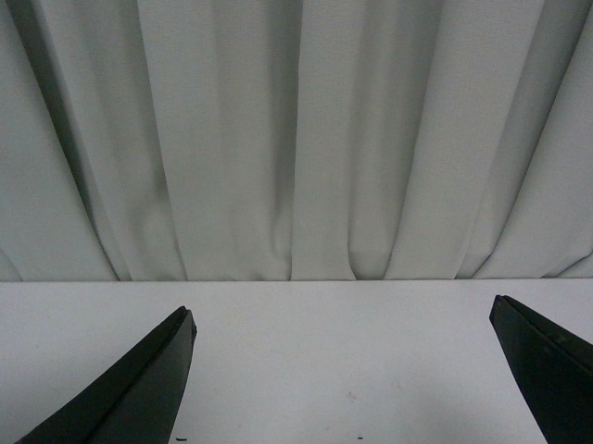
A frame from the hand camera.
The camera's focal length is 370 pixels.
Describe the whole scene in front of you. A plain, pale tabletop stretches out in front of a light grey curtain that hangs in vertical folds. Two dark gripper fingers reach in from the lower left and lower right. Apart from a few small dark specks or marks, the surface between them is empty.
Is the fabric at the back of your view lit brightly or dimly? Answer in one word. Dimly
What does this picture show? It shows two dark gripper fingers over a nearly bare, pale surface with a grey curtain behind it.
Which is further off, the white table @ column 334, row 351 or the point at column 525, row 266? point at column 525, row 266
The point at column 224, row 298 farther than the point at column 207, row 102 by (centimeters)? 14.0
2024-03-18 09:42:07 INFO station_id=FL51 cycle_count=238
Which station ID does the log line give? FL51
